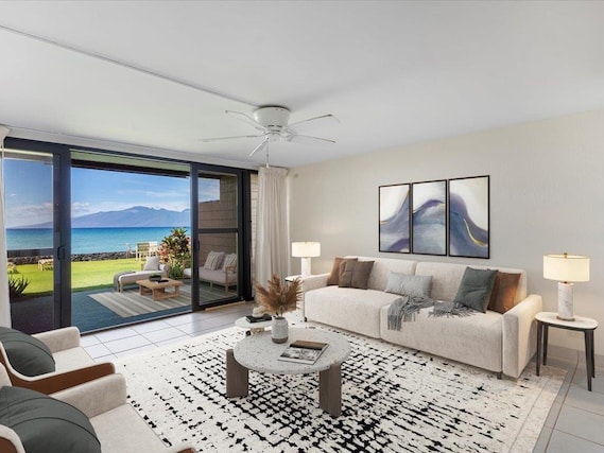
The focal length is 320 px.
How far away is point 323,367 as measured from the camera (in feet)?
7.69

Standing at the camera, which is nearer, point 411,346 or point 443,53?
point 443,53

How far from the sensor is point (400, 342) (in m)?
3.63

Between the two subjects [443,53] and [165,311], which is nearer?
[443,53]

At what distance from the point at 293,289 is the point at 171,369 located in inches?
60.1

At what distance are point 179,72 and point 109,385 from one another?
7.02 feet

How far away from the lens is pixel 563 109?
3.32 m

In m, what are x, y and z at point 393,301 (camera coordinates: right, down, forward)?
(1.09, 0.91, 3.90)

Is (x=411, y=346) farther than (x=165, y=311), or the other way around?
(x=165, y=311)

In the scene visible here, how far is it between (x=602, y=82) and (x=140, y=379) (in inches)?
187

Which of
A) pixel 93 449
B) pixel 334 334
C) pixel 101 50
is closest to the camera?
pixel 93 449

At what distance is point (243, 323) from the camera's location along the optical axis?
3268 mm

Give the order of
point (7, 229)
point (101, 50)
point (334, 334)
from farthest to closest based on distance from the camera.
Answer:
point (7, 229) → point (334, 334) → point (101, 50)

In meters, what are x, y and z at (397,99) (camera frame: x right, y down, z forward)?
(0.87, -1.17, 2.97)

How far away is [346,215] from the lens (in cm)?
548

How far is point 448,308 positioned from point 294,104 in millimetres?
2662

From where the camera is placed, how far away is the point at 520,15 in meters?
1.81

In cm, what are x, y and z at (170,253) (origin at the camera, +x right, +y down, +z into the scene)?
(-334, 67, 790)

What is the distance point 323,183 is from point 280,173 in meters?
0.92

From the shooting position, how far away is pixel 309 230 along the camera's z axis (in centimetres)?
608

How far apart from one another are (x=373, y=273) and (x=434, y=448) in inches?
111

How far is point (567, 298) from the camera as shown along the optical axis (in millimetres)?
3104

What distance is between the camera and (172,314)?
4.97m
